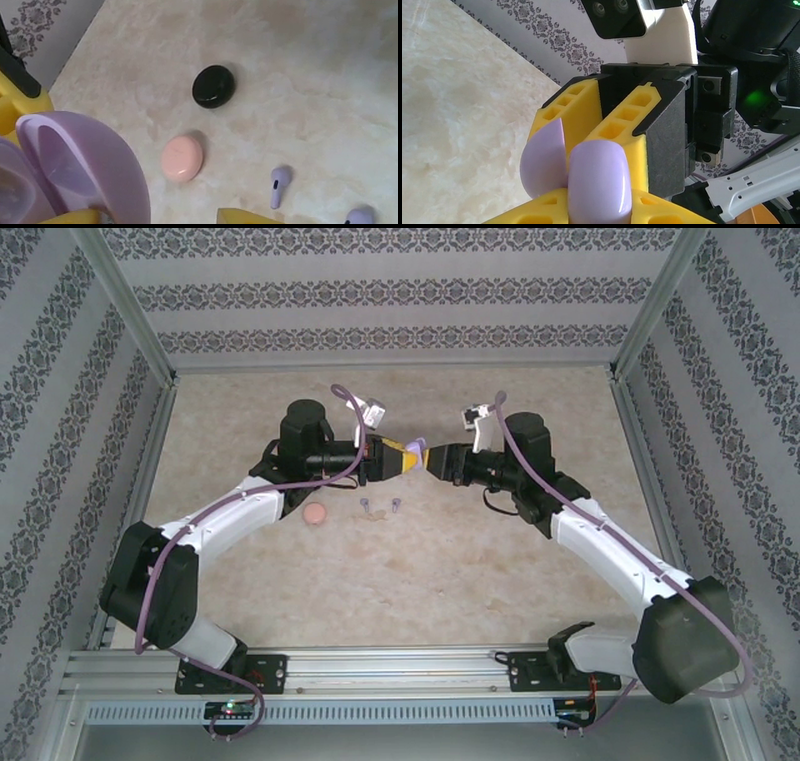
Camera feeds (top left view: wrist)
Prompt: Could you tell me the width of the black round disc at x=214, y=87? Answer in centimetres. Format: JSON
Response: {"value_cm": 4.9}

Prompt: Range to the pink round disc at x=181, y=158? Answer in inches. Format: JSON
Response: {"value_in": 15.7}

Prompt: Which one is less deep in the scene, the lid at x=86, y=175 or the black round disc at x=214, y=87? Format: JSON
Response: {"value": "lid"}

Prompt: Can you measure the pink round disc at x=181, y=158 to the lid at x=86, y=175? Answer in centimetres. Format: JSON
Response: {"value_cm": 31.8}

